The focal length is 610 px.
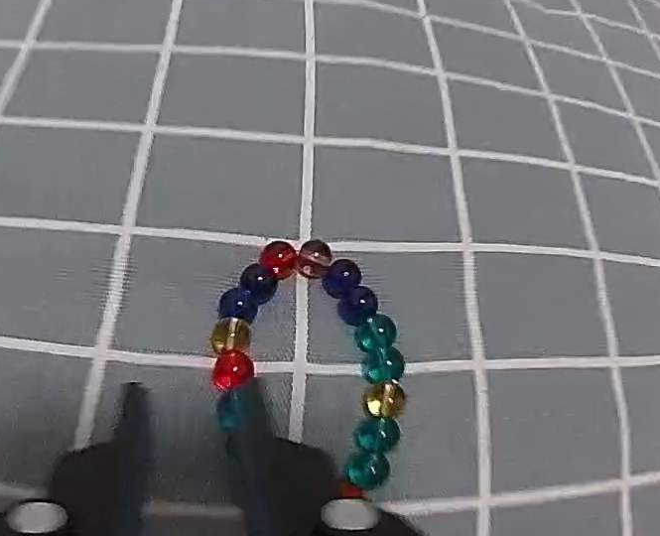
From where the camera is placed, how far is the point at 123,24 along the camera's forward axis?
0.20 meters

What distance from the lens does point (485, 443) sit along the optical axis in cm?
15.4

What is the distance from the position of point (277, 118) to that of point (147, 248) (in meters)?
0.06

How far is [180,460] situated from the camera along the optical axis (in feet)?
0.44

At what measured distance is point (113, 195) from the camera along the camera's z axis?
0.16 metres

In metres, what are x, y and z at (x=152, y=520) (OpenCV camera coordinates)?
(-0.038, 0.057, 0.125)

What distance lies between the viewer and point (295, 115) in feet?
0.64

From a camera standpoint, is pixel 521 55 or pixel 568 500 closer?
pixel 568 500

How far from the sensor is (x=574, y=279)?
0.19 m

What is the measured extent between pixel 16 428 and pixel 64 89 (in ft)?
0.37

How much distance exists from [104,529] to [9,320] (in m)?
0.09

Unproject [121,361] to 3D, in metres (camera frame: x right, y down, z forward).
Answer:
(-0.050, 0.023, 0.141)

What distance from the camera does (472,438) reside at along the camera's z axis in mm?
154

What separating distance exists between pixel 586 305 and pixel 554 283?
0.044 feet

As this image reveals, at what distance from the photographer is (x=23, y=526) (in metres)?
0.07

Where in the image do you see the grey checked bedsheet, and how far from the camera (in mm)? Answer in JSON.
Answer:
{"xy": [95, 5], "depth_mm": 202}

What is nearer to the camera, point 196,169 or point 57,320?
point 57,320
